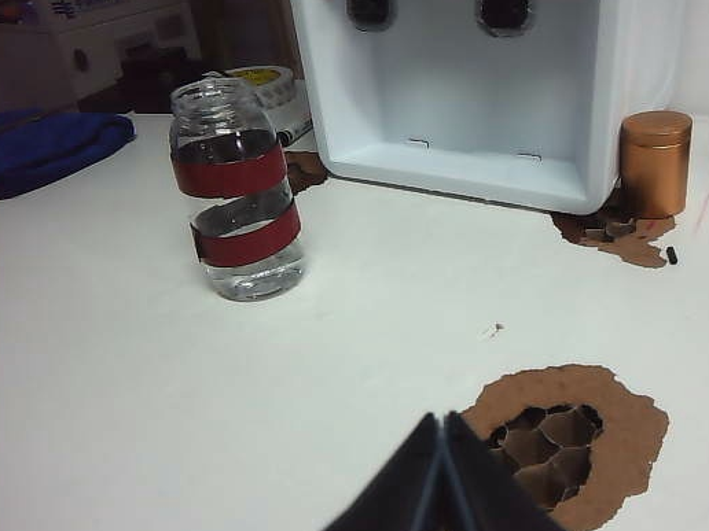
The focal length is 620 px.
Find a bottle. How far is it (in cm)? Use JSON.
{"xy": [227, 159], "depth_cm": 34.9}
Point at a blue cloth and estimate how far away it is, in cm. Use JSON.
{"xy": [39, 152], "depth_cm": 62.2}
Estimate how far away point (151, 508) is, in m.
0.28
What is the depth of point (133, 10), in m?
2.01
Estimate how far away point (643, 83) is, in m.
0.47
